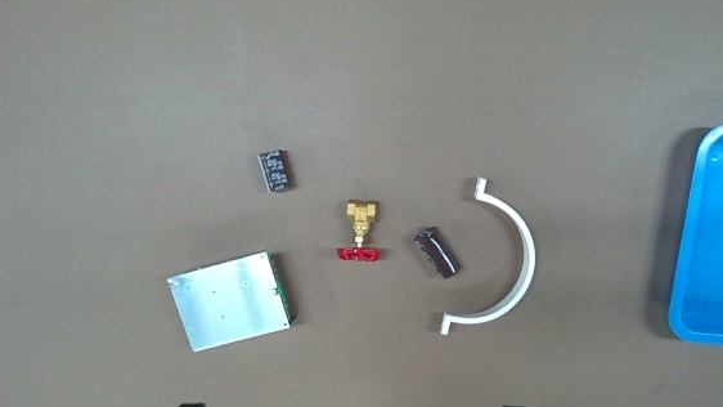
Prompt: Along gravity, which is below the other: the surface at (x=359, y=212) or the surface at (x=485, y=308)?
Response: the surface at (x=485, y=308)

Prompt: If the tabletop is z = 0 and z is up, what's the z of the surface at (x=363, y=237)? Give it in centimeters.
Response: 2.4 centimetres

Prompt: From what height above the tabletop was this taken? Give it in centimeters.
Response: 62.0 centimetres

